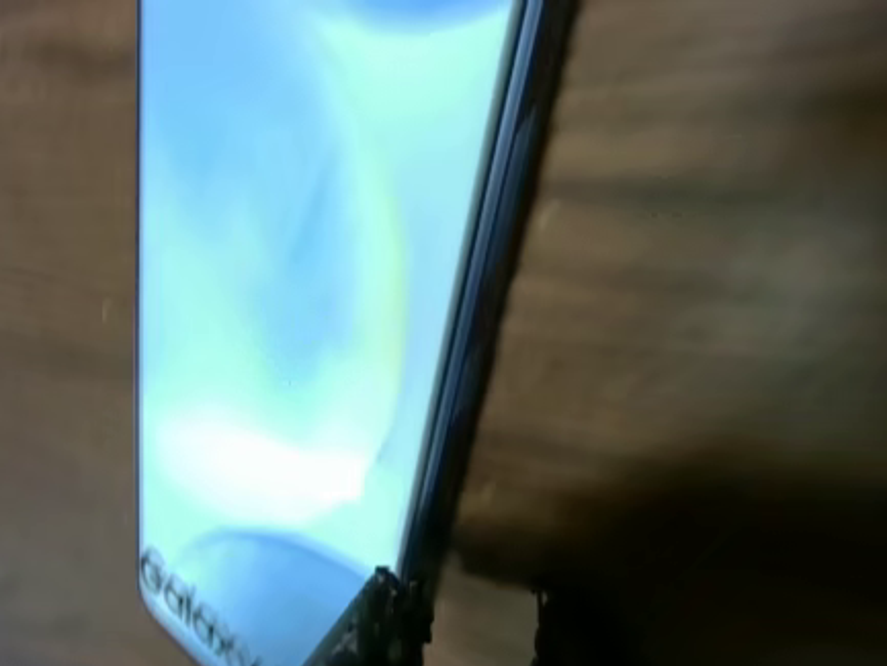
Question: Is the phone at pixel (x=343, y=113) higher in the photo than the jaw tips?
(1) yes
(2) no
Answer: (1) yes

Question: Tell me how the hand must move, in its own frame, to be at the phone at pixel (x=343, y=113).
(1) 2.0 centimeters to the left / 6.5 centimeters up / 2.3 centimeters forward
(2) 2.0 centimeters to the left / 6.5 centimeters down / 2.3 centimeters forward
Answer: (1) 2.0 centimeters to the left / 6.5 centimeters up / 2.3 centimeters forward

